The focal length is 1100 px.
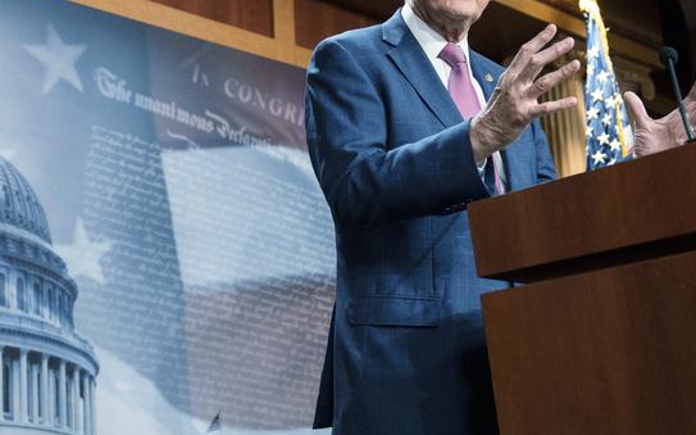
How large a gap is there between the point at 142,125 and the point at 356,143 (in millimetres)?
2159

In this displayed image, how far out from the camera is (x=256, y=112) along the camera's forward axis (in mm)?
3789

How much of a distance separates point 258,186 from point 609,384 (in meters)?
2.71

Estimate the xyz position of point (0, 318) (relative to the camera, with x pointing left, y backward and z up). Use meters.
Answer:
(0.95, -2.99, -0.28)

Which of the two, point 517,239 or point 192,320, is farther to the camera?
point 192,320

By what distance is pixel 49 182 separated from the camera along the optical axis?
3.18m

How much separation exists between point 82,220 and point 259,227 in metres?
0.68

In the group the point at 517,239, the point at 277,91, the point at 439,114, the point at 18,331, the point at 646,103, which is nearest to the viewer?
the point at 517,239

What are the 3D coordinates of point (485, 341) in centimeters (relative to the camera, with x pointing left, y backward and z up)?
(-17, -139, -16)

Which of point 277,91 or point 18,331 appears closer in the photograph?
point 18,331

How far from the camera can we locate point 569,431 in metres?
1.14

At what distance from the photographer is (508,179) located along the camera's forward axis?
60.7 inches

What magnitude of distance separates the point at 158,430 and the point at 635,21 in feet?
10.5

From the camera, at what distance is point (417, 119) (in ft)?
4.83

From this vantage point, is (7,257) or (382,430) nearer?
(382,430)

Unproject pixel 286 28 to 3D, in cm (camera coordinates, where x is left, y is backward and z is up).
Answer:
(22, -401, 69)

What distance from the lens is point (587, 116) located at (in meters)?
1.66

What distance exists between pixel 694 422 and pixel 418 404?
38 centimetres

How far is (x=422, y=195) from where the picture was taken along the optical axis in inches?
50.5

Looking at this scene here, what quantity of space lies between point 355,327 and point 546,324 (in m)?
0.31

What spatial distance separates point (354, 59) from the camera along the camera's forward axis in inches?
58.4

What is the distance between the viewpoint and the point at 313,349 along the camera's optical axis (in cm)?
377

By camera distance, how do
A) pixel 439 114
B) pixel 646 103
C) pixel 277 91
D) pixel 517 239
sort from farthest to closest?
pixel 646 103
pixel 277 91
pixel 439 114
pixel 517 239
